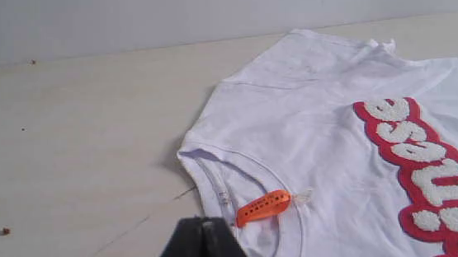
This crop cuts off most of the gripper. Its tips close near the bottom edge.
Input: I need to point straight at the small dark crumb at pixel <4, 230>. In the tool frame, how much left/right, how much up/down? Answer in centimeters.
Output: Move 17.4 centimeters to the left and 13.1 centimeters down.
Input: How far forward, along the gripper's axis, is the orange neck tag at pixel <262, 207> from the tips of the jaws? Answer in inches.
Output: Roughly 7.9 inches ahead of the tips.
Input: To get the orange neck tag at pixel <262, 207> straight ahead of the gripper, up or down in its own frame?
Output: In the end effector's frame, pointing straight at the orange neck tag at pixel <262, 207> requires the gripper to move down.
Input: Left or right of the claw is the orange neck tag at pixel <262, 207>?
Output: Should be right.
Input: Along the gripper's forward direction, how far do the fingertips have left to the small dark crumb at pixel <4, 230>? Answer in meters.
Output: 0.213 meters from the fingertips.
